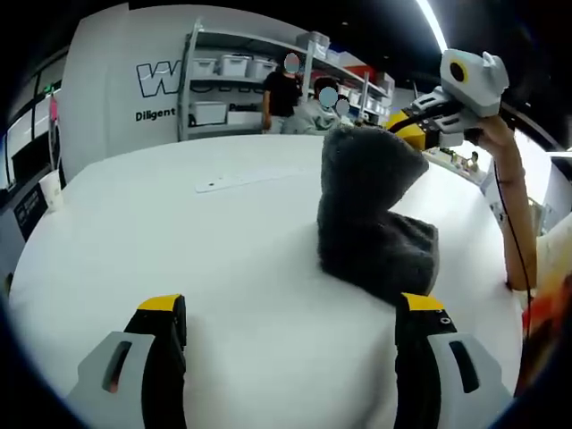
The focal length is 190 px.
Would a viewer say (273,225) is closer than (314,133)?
Yes

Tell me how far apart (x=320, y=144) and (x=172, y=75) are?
2.19 meters

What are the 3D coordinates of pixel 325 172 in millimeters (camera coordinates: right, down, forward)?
(32, -37, 166)

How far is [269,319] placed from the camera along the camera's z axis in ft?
0.42

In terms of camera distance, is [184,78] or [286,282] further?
[184,78]

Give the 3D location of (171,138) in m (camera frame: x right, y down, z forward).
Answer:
(-1.517, -0.973, 1.945)

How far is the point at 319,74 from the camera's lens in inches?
109.15

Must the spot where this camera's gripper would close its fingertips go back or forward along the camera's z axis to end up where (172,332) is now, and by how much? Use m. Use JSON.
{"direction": "back", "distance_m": 0.064}

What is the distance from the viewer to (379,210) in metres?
0.16

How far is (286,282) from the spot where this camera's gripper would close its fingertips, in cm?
4.1

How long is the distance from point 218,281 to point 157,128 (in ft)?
8.28

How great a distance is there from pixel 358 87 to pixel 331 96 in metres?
2.77

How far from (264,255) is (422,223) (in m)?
0.20

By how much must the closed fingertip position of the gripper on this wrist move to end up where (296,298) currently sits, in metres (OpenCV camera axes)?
(0.008, 0.020, 0.025)

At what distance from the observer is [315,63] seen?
2250 mm

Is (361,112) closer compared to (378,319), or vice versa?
(378,319)

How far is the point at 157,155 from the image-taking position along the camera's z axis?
51.2 centimetres

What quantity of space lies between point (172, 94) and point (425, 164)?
262.6 cm

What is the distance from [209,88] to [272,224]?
8.500ft

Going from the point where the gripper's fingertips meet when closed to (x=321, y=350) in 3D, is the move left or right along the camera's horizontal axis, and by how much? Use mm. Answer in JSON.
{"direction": "right", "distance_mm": 25}

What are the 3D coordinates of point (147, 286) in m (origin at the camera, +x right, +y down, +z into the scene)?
(-0.130, 0.066, 0.129)

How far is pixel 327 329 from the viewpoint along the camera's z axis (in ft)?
0.41

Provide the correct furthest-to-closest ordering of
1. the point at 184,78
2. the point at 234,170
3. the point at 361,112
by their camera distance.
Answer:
the point at 361,112 > the point at 184,78 > the point at 234,170

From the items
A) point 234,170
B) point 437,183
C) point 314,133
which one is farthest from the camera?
point 314,133

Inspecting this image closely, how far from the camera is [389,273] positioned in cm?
14.7

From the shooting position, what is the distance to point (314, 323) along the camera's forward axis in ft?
0.42

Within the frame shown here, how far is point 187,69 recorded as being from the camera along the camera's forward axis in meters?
1.21
